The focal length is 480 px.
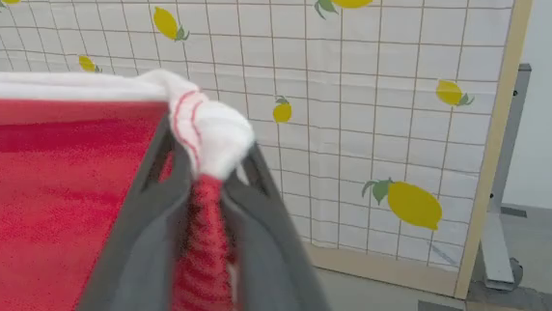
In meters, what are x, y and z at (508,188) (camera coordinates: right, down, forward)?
(0.412, 0.053, 0.968)

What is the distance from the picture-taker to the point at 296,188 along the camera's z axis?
852 millimetres

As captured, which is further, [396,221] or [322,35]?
[396,221]

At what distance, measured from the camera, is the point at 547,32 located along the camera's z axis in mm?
777

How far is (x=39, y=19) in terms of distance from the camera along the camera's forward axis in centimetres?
76.8

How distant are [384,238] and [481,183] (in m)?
0.186

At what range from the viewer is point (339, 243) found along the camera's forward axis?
906 mm

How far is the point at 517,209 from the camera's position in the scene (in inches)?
39.11

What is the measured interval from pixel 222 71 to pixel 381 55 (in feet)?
0.773

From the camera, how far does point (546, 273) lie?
95.7 centimetres

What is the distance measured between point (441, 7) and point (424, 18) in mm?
24

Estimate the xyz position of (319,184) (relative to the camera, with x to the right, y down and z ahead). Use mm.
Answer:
(70, 45, 834)

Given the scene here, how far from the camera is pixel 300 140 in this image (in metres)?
0.788

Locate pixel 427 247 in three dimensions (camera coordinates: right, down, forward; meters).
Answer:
(0.237, 0.142, 0.855)

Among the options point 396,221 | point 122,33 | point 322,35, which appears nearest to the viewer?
point 322,35

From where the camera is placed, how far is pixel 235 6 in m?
0.668

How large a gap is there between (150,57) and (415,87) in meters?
0.402

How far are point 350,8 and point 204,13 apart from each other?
0.210 m

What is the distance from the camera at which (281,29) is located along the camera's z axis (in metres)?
0.675

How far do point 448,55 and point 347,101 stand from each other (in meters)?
0.147

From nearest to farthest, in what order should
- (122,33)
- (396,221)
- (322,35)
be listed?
1. (322,35)
2. (122,33)
3. (396,221)

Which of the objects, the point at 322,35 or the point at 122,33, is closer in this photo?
the point at 322,35
